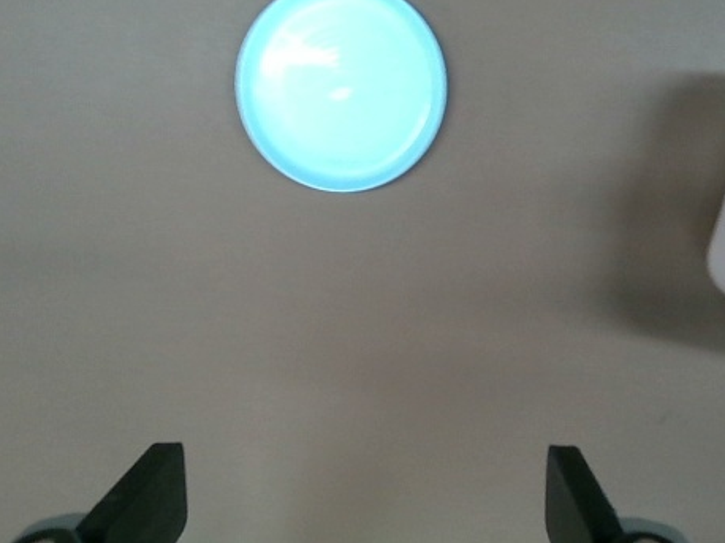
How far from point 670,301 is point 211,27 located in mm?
507

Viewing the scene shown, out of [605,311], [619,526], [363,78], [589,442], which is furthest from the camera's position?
[589,442]

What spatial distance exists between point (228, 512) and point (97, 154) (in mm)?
401

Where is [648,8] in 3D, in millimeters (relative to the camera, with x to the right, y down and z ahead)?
(253, -233, 516)

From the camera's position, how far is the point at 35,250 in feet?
2.067

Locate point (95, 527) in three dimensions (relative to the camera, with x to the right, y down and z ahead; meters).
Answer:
(-0.050, 0.049, 0.121)

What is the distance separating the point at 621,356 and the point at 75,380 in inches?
22.18

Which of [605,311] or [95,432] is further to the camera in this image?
[95,432]

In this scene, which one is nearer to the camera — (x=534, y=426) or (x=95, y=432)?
(x=534, y=426)

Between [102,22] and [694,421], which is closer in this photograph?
[102,22]

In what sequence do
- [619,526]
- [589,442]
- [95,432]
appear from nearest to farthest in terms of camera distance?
[619,526], [589,442], [95,432]

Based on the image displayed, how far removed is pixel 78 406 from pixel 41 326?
0.303 ft

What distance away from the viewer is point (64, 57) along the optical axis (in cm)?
57.7

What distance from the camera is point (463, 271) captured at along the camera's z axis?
23.41 inches

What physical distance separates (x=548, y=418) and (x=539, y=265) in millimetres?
165

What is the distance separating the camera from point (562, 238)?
0.577 m

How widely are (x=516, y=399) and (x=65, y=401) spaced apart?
47.3 cm

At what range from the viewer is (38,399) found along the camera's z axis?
0.674 m

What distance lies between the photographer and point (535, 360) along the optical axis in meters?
0.612

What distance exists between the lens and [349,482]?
0.667 meters

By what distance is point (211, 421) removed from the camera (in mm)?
663

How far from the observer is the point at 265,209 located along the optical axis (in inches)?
23.51

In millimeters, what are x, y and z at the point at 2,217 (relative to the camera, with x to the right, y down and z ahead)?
(-354, -54, 624)
